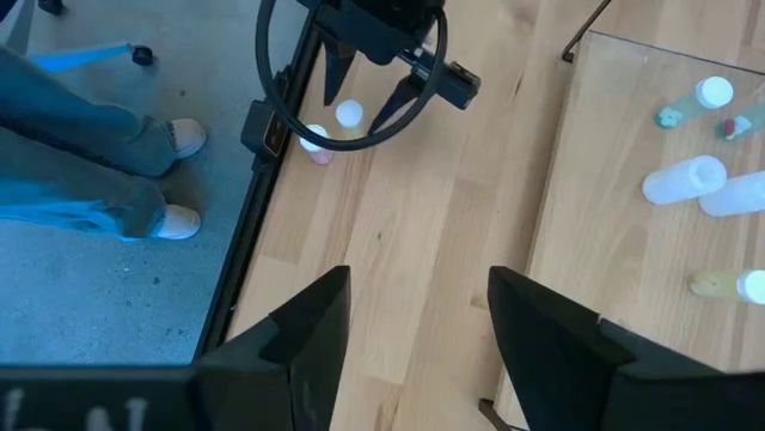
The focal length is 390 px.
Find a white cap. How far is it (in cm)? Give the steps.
Location: (715, 87)
Edge pixels: (696, 92), (733, 92)
Apparent size = 733 - 696 = 37 px
Real size: about 3.0 cm
Distance from the camera = focal length * real size / apparent size = 390 * 3.0 / 37 = 31.6 cm
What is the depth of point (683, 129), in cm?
39.3
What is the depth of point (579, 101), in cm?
39.9
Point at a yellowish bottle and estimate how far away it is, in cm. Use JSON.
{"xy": [723, 285], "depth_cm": 33.2}
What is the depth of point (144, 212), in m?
1.07
